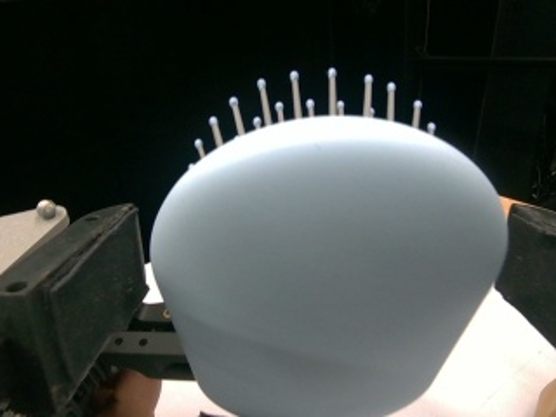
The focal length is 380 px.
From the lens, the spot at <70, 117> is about 36 inches away.
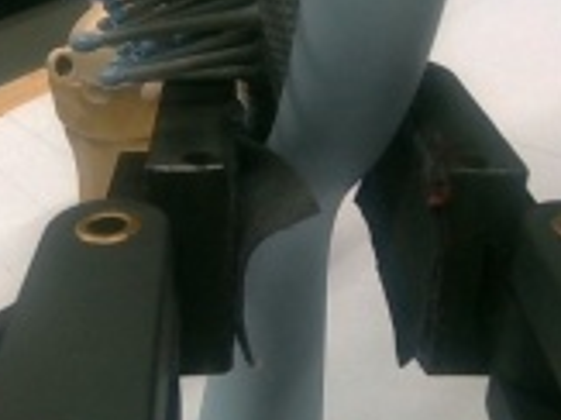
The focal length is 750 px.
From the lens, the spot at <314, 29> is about 3 inches away.
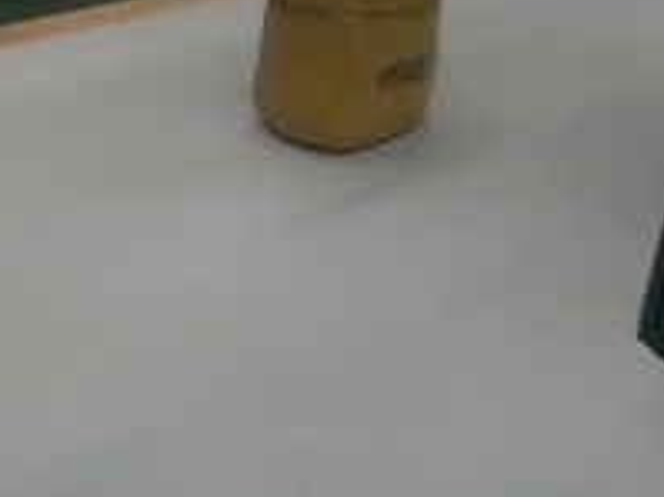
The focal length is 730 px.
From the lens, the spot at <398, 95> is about 12 inches away.
